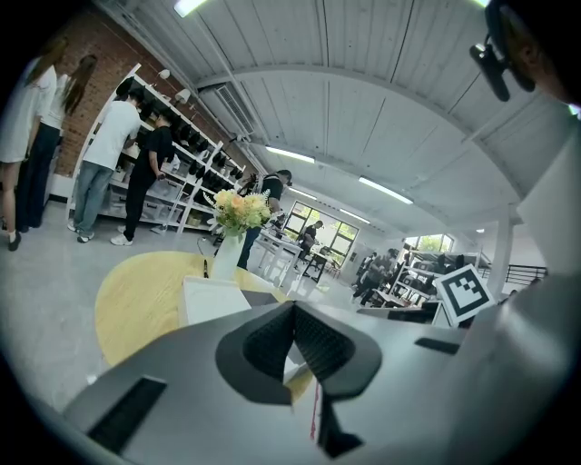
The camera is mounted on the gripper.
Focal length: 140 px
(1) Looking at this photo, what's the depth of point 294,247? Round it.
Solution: 2.2 metres
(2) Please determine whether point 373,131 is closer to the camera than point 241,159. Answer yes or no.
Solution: yes
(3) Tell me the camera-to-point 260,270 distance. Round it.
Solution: 2.7 metres
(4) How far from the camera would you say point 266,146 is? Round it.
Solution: 2.8 metres
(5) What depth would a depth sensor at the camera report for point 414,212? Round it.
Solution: 2.8 metres
